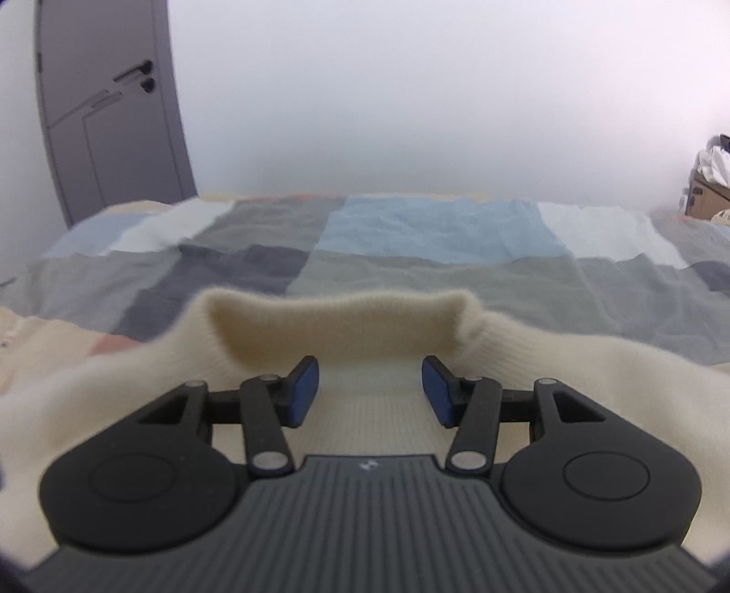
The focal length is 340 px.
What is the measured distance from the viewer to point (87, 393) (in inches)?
5.67

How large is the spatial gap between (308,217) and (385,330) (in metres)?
0.291

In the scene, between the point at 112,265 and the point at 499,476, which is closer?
the point at 499,476

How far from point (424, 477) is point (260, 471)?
30 millimetres

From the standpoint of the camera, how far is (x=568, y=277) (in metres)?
0.291

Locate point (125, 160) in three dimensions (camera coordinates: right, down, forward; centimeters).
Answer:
(-95.3, -49.0, 100.6)

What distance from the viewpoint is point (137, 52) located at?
0.762 m

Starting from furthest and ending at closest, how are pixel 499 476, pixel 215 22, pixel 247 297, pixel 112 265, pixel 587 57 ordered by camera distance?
pixel 215 22
pixel 587 57
pixel 112 265
pixel 247 297
pixel 499 476

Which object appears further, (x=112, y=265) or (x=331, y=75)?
(x=331, y=75)

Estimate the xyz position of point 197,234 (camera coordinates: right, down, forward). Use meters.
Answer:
(-0.242, -0.073, 0.430)

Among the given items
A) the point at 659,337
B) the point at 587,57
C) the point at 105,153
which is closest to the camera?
the point at 659,337

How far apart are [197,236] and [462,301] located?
1.256ft

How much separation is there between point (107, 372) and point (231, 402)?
135mm

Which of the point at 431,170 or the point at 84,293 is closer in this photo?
the point at 84,293

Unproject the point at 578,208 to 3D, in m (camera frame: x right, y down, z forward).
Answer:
(0.308, -0.116, 0.428)

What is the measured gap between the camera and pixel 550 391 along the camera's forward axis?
83mm

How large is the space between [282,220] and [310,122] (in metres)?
0.580

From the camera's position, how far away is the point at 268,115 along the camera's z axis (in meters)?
0.876

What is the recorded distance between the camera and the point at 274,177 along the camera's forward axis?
3.222ft

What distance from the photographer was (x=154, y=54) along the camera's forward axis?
0.770 meters

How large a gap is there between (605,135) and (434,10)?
0.587 meters

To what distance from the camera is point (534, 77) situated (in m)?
0.702

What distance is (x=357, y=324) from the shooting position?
183 mm
